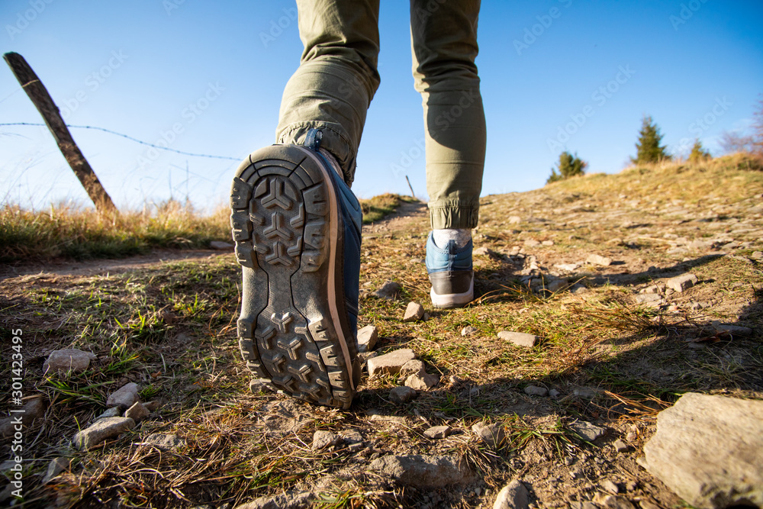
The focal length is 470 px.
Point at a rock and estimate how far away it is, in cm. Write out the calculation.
Pixel: (423, 470)
Opposite edges: (368, 466), (473, 475)
Apparent size = √((473 - 368)² + (475 - 466)²) = 105 px
True size ≈ 10.1 cm
Distance from the camera = focal length · true size / apparent size = 470 · 10.1 / 105 = 45.2 cm
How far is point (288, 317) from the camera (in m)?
0.50
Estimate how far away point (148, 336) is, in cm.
74.1
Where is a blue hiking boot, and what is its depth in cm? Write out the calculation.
Pixel: (299, 272)
Opposite edges: (285, 146), (313, 402)
Apparent size = √((313 - 285)² + (402 - 146)²) = 258 px
True size ≈ 28.1 cm
Distance from the camera = focal length · true size / apparent size = 470 · 28.1 / 258 = 51.2 cm
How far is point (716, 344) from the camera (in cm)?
58.7
